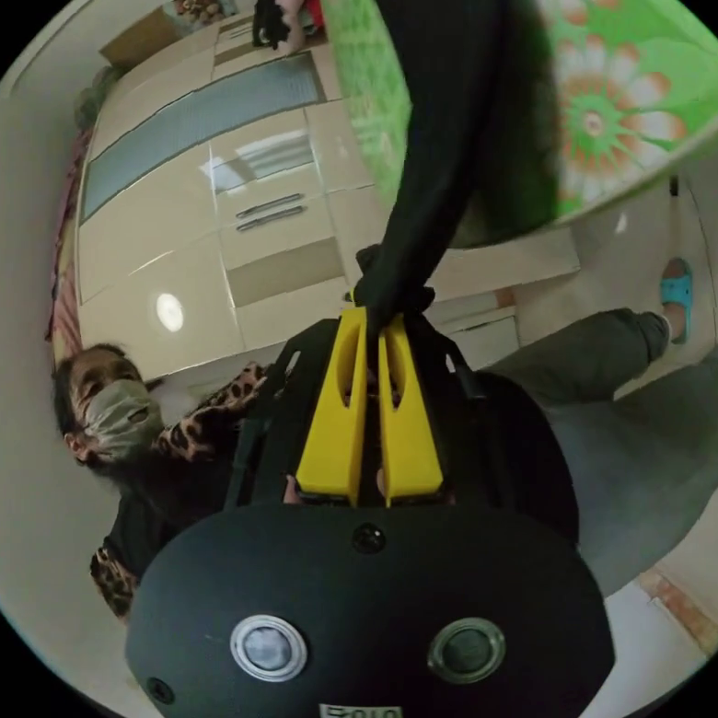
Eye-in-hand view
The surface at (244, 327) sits 1.076 meters from the camera.
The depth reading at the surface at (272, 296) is 1.049 meters.
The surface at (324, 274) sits 1.043 meters from the camera.
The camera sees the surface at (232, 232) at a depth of 0.960 meters.
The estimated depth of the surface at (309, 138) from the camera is 0.883 meters.
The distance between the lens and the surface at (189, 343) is 1.076 meters.
